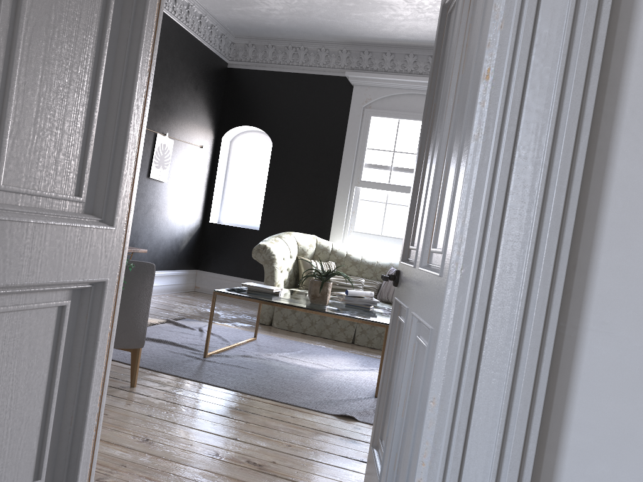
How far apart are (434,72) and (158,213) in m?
5.53

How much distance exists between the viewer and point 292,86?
27.0 feet

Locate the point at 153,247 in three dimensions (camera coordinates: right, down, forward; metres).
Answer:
(-2.22, -0.06, 7.34)

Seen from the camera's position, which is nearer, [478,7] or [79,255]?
[79,255]

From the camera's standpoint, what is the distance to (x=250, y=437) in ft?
9.81

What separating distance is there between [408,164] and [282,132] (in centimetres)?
196

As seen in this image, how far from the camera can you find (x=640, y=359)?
80cm

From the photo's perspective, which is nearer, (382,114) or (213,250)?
(382,114)

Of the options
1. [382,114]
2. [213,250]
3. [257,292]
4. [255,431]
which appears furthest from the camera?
[213,250]

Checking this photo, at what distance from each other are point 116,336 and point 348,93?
563 centimetres

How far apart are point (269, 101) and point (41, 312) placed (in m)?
7.19

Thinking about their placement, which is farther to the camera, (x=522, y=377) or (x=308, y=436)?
(x=308, y=436)

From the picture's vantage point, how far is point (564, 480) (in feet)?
2.71

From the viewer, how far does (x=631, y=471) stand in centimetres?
80

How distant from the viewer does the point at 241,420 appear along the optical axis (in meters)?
3.23

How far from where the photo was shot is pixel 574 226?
800 millimetres

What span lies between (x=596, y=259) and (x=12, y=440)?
4.99 ft

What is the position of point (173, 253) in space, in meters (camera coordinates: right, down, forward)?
(-2.09, 0.02, 7.86)

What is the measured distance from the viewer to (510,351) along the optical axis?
0.82 m

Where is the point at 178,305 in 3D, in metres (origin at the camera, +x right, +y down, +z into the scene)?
(-1.78, 0.67, 6.93)

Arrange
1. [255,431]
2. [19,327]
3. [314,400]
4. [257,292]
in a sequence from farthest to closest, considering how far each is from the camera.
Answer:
[257,292] → [314,400] → [255,431] → [19,327]

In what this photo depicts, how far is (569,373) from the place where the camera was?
83cm

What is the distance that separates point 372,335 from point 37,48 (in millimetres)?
5129
